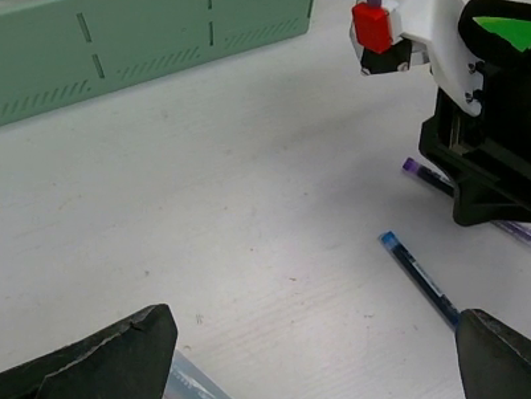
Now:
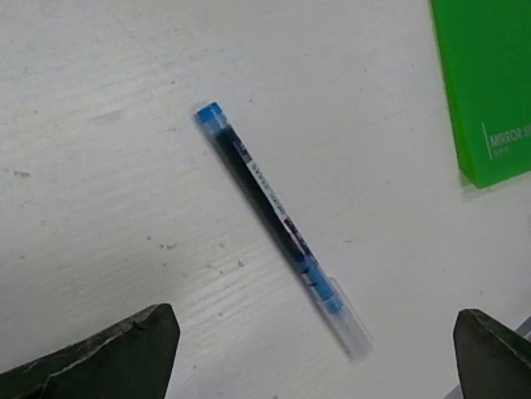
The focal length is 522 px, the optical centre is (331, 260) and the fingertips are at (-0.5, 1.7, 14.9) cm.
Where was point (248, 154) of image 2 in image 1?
[413, 258]
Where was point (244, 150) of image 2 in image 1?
[410, 256]
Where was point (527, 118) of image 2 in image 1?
out of view
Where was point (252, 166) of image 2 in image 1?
[415, 264]
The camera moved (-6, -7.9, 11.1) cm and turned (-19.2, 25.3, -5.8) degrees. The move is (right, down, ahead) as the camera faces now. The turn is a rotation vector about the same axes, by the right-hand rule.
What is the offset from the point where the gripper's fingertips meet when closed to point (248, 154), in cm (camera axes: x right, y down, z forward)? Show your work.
Match in image 1: (413, 258)
Lens distortion: small
Without the rotation = (413, 258) rotated by (19.2, -25.3, 5.8) degrees = (183, 67)
Shift in y = 67 - 154 = -87 px
Pixels from centre = 67 - 260 = -193 px
Depth = (focal length * move down - pixels from centre * move ahead) / shift = (522 * (-7.9) - (-193) * 11.1) / (-87) = (-4123.8 - (-2142.3)) / (-87) = -1981.5 / (-87) = 22.8 cm
Right of the camera = (x - centre x) * depth / focal length = (248 - 331) * 22.8 / 522 = -3.6 cm
Down from the camera = (y - centre y) * depth / focal length = (154 - 260) * 22.8 / 522 = -4.6 cm
From the fingertips = (right, down, depth) - fingertips = (-3.6, -4.6, 22.8) - (-0.5, 1.7, 14.9) = (-3.1, -6.3, 7.9) cm
If I closed now, would that point be between the fingertips? no
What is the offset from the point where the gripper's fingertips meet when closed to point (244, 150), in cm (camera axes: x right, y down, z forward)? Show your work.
Match in image 1: (410, 256)
Lens distortion: small
Without the rotation = (410, 256) rotated by (19.2, -25.3, 5.8) degrees = (180, 64)
Shift in y = 64 - 150 = -86 px
Pixels from centre = 64 - 260 = -196 px
Depth = (focal length * move down - pixels from centre * move ahead) / shift = (522 * (-7.9) - (-196) * 11.1) / (-86) = (-4123.8 - (-2175.6)) / (-86) = -1948.2 / (-86) = 22.7 cm
Right of the camera = (x - centre x) * depth / focal length = (244 - 331) * 22.7 / 522 = -3.8 cm
Down from the camera = (y - centre y) * depth / focal length = (150 - 260) * 22.7 / 522 = -4.8 cm
From the fingertips = (right, down, depth) - fingertips = (-3.8, -4.8, 22.7) - (-0.5, 1.7, 14.9) = (-3.3, -6.5, 7.8) cm
If I closed now, would that point be between the fingertips? no
